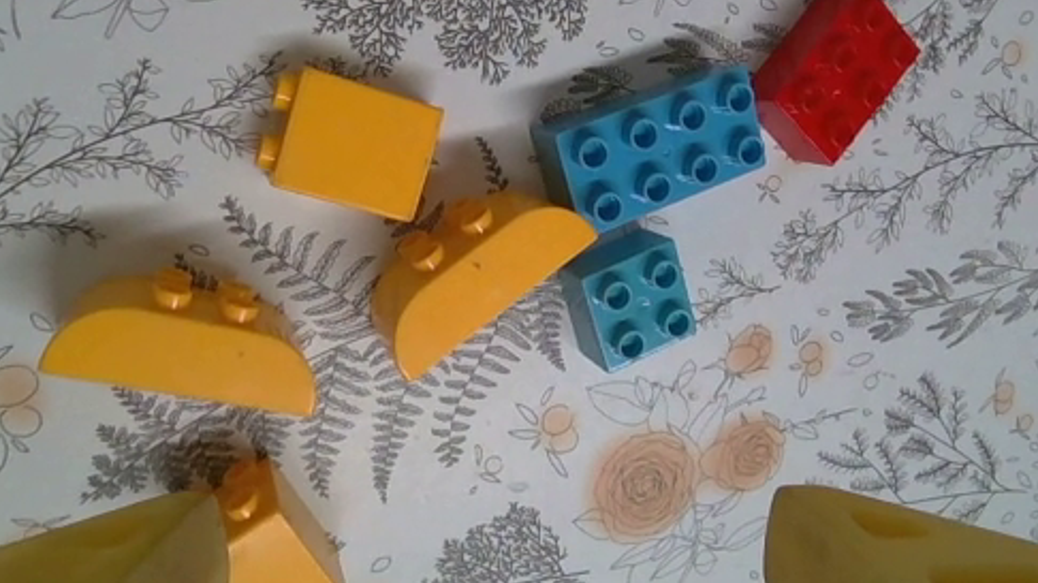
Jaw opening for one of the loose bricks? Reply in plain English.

Around 3.3 centimetres across.

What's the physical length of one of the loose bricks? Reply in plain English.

around 6.6 centimetres

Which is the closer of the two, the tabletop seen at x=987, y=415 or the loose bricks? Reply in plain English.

It looks like the loose bricks is nearer.

